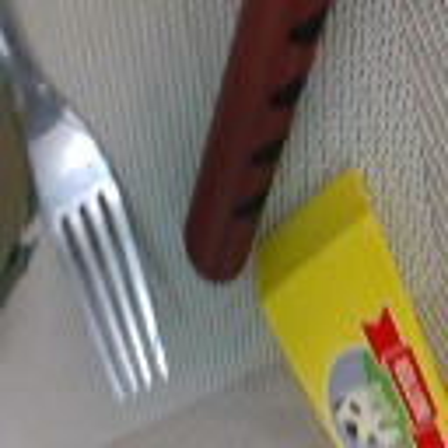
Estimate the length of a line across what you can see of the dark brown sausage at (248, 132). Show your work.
True size ≈ 1.7 cm
Endpoints: (213, 122), (280, 143)
Size in pixels = sqrt((280 - 213)^2 + (143 - 122)^2) = 70 px
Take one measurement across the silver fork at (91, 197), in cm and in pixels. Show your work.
True size ≈ 2.3 cm
Endpoints: (48, 215), (116, 188)
Size in pixels = sqrt((116 - 48)^2 + (215 - 188)^2) = 73 px
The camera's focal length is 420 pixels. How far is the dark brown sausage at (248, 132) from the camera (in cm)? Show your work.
Depth = focal length * true size / size in pixels = 420 * 1.7 / 70 = 10.2 cm
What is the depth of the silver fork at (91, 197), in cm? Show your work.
Depth = focal length * true size / size in pixels = 420 * 2.3 / 73 = 13.2 cm
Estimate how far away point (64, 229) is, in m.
0.133
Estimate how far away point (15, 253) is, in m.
0.134
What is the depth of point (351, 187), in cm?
11.8
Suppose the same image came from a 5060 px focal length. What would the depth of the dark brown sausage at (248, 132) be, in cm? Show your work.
Depth = focal length * true size / size in pixels = 5060 * 1.7 / 70 = 122.9 cm
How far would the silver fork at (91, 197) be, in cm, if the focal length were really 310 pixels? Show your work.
Depth = focal length * true size / size in pixels = 310 * 2.3 / 73 = 9.8 cm
